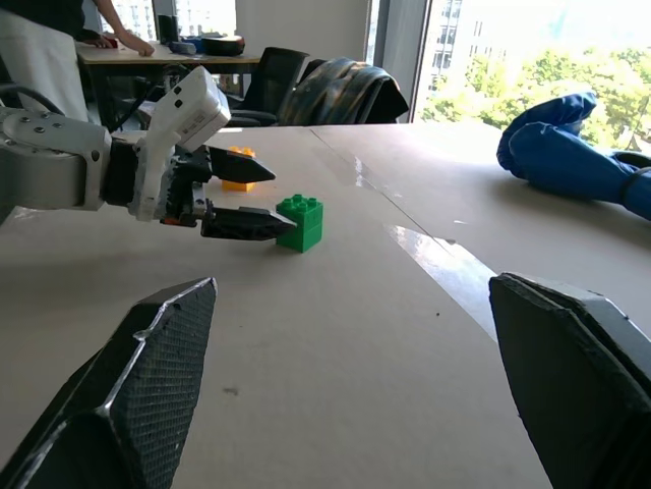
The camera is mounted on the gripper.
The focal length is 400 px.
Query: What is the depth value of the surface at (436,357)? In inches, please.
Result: 10.4 inches
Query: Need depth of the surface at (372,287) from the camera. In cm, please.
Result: 32.8 centimetres
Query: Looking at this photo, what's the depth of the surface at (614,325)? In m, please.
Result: 0.067 metres
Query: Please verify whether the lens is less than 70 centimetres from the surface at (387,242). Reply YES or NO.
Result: YES
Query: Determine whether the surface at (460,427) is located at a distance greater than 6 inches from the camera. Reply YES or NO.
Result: YES
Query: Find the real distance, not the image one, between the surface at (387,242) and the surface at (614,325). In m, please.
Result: 0.330 metres
